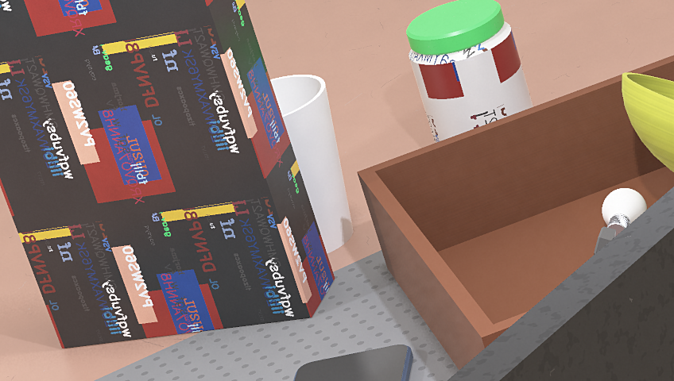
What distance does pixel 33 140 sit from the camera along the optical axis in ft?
5.26

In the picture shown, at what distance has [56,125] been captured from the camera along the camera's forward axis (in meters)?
1.59

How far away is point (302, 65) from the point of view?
207.8 centimetres

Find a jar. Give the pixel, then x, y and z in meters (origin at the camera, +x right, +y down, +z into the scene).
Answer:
[466,67], at (0.092, -0.088, 1.701)

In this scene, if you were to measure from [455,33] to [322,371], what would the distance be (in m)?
0.31

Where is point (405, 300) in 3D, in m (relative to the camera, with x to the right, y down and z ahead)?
(0.046, 0.073, 1.589)

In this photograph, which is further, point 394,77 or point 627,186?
point 394,77

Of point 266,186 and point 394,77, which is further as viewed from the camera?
point 394,77

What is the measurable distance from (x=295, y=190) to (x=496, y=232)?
14.3 cm

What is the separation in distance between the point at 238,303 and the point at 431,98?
0.22 metres

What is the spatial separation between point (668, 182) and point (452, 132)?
0.581 ft

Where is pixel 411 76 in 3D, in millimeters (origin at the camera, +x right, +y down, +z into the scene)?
(61, -94, 1974)

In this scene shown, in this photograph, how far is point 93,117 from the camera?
1.58 meters

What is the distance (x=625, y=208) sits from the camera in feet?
5.11

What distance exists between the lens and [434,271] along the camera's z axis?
143.6 cm

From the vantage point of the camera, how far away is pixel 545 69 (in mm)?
1900

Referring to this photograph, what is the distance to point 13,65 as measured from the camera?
1.58 metres
